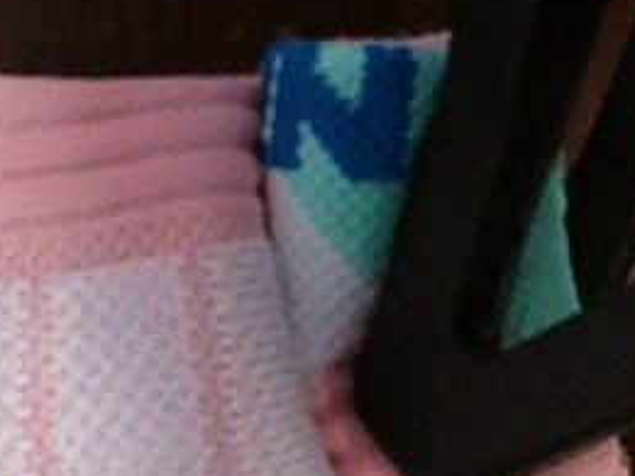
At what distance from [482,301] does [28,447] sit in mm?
43

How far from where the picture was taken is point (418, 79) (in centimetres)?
7.9

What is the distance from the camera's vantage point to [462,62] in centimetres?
6.9

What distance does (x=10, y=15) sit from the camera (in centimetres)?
7.7

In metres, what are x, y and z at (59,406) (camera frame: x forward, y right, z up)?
(0.070, -0.023, -0.015)

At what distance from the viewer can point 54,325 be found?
0.07 m

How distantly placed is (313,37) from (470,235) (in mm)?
37

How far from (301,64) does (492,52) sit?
0.02 m

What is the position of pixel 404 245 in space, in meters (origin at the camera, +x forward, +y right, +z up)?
(0.074, 0.008, -0.001)

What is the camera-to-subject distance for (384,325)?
0.07 meters

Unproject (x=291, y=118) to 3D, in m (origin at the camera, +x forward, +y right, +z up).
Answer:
(0.079, -0.003, 0.011)

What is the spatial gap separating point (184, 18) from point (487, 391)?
5.1cm

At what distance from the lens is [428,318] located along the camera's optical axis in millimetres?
72

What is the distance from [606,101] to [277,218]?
0.155 ft

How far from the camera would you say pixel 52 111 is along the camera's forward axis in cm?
7.5

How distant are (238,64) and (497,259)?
0.123 ft

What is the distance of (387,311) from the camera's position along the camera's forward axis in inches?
2.97

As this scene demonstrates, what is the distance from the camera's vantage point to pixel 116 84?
78mm
